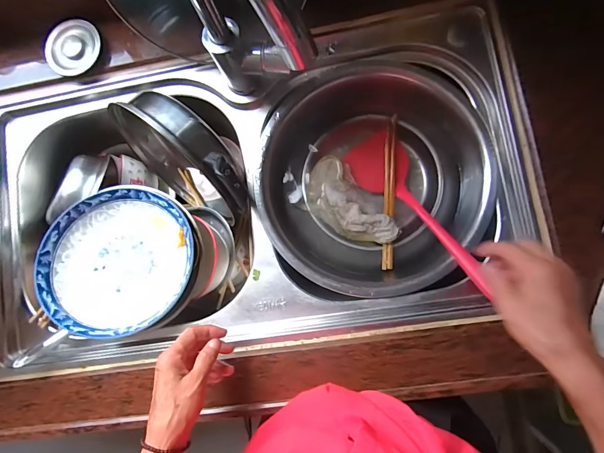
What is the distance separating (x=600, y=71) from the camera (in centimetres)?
44.8

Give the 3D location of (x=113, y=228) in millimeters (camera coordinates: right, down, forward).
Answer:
(-279, 2, 535)

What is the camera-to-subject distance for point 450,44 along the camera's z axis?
0.494 meters

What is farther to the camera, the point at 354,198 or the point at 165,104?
the point at 354,198

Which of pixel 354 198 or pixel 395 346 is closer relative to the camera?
pixel 395 346

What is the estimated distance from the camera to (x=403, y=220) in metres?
0.566

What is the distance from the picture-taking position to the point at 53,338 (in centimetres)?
49.5

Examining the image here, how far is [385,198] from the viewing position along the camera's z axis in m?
0.547

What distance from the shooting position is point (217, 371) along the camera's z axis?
41.9cm

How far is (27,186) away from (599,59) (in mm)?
821

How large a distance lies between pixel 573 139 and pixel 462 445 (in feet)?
1.289

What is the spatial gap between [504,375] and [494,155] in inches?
10.78

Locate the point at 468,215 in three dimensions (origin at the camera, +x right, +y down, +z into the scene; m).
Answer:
(0.230, -0.016, 0.497)

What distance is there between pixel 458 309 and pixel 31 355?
1.843 feet

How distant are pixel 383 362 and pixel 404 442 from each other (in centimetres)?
11.5

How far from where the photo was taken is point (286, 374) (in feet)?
1.496

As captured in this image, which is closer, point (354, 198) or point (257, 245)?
point (257, 245)

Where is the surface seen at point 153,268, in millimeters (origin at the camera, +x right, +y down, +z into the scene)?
(-214, 61, 522)

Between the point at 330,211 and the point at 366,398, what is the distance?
10.34 inches

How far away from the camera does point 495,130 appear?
47.5 centimetres

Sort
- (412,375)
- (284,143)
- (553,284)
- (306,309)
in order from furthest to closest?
(284,143)
(306,309)
(412,375)
(553,284)

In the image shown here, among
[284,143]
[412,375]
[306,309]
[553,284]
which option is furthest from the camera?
[284,143]

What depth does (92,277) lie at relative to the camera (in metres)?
0.511
